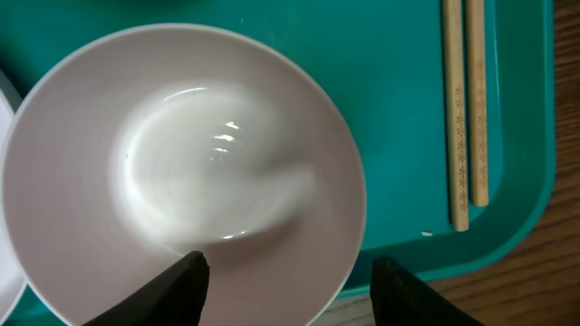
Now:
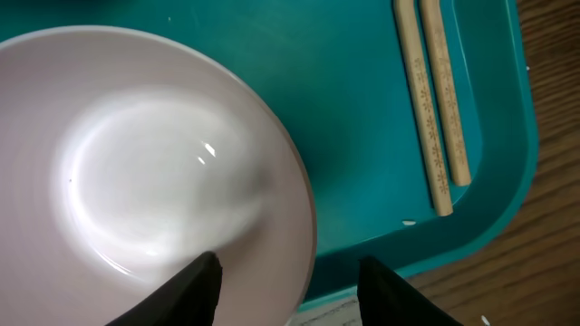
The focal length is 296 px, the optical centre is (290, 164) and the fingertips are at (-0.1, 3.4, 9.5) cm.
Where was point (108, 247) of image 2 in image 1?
[151, 220]
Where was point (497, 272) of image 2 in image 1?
[497, 288]
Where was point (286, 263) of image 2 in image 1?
[321, 255]
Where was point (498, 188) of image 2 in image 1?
[513, 213]
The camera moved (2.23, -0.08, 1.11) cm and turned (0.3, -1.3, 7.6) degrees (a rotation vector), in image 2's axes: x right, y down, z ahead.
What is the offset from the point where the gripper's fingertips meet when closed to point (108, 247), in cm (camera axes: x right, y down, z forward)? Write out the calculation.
In image 1: (151, 220)
Lens distortion: small
Without the rotation = (151, 220) rotated by (-0.3, 1.3, -7.6) degrees = (168, 238)
Disparity in x = 168 - 108 = 60 px
Pixels from centre = 168 - 290 = -122 px
Depth = (focal length · move right - pixels from centre · move ahead) / disparity = (296 · 2.23 - (-122) · 1.11) / 60 = (660.08 - (-135.42)) / 60 = 795.5 / 60 = 13.3 cm
Right of the camera ≈ -8.4 cm
Down from the camera ≈ 3.8 cm
Offset = (right, down, depth) - fingertips = (-8.4, 3.8, 13.3) - (-0.1, 3.4, 9.5) = (-8.3, 0.4, 3.8) cm
Between the fingers? no
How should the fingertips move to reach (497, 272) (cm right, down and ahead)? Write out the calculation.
In image 1: (497, 288)
Lens distortion: small
Without the rotation = (497, 288) rotated by (-0.3, 1.3, -7.6) degrees = (523, 262)
Disparity in x = 523 - 497 = 26 px
Pixels from centre = 523 - 290 = 233 px
Depth = (focal length · move right - pixels from centre · move ahead) / disparity = (296 · 2.23 - 233 · 1.11) / 26 = (660.08 - 258.63) / 26 = 401.45 / 26 = 15.4 cm
Right of the camera ≈ 10.9 cm
Down from the camera ≈ 5.7 cm
Offset = (right, down, depth) - fingertips = (10.9, 5.7, 15.4) - (-0.1, 3.4, 9.5) = (11.0, 2.3, 5.9) cm
Between the fingers? no
